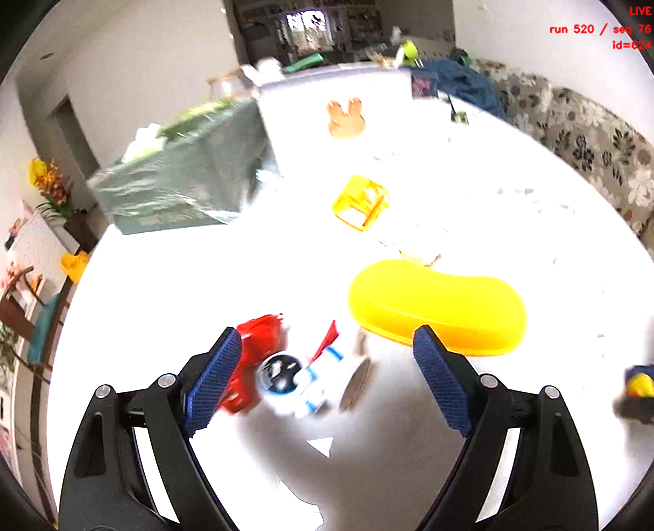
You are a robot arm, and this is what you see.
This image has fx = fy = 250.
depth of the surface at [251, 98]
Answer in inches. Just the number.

8.7

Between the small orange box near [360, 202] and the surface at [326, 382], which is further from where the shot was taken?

small orange box near [360, 202]

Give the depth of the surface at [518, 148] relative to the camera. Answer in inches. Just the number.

10.9

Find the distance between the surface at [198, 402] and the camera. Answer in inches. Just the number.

2.5

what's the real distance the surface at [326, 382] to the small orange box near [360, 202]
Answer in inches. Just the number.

5.5

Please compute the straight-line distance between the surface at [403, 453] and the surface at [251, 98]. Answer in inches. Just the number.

12.9

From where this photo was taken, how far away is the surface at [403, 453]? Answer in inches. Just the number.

3.8

